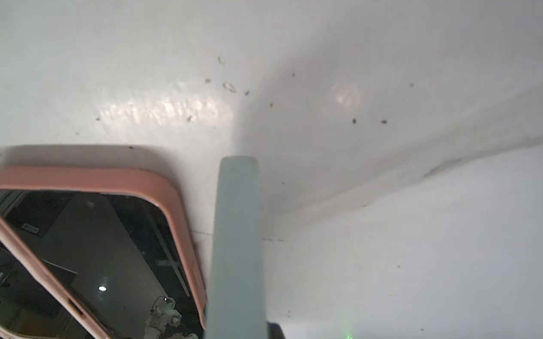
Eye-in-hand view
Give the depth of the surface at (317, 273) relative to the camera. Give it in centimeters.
~13.7 cm
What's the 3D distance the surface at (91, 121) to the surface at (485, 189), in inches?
~5.0 in
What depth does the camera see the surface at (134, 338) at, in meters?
~0.175 m
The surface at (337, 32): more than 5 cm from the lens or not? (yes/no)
yes
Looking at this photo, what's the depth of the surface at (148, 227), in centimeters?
~10.5 cm
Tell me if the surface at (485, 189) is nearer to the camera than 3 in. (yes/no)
no
